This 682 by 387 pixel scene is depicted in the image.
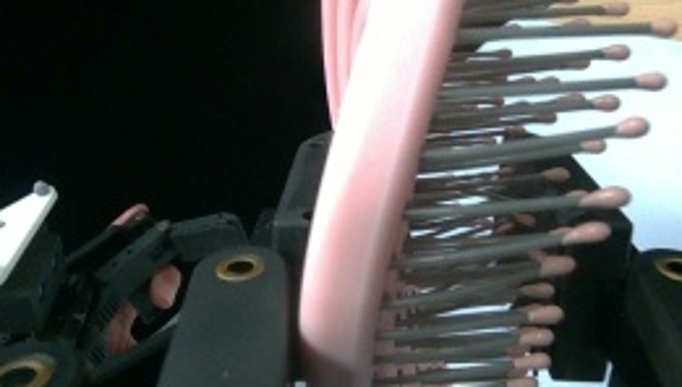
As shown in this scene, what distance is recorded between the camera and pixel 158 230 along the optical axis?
33.7 cm

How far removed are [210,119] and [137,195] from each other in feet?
0.668

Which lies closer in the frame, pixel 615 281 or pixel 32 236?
pixel 615 281

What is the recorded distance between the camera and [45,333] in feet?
0.932

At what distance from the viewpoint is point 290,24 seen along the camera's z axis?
1141 mm

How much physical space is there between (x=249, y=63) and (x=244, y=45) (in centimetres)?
3.8

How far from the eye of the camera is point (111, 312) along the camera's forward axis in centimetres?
31.2

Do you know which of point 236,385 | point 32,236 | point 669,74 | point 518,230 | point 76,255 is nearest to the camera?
point 236,385

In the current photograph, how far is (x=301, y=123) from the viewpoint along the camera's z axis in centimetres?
123.5

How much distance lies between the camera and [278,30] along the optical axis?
1.131m

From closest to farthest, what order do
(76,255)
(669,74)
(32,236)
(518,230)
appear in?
(518,230) → (32,236) → (76,255) → (669,74)

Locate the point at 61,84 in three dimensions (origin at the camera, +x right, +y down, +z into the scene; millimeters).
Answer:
(-486, -190, 999)

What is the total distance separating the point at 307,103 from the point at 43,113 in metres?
0.499

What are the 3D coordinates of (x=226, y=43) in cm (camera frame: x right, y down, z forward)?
(-22.3, -29.3, 109.7)

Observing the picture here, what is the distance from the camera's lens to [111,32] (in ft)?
3.279

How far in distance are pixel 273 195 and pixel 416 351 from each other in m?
1.200

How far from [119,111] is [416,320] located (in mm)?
1082

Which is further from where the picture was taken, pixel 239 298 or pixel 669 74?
pixel 669 74

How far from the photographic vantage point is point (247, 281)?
2.87 inches

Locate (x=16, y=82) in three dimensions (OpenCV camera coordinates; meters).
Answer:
(-0.543, -0.188, 0.965)

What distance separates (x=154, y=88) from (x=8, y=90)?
23.5cm

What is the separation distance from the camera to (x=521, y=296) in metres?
0.077

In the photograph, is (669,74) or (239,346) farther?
(669,74)
